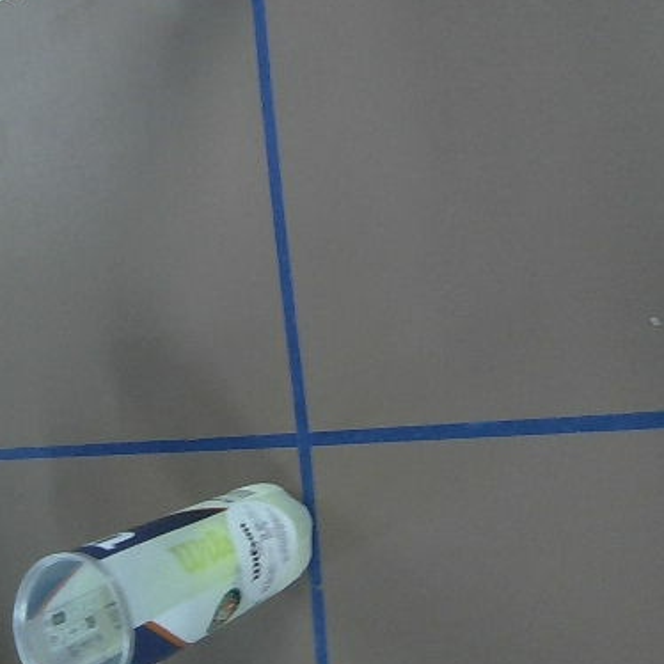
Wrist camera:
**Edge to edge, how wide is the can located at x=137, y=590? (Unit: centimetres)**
approximately 7.0 centimetres

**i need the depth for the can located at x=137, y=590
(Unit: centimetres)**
approximately 41.3 centimetres

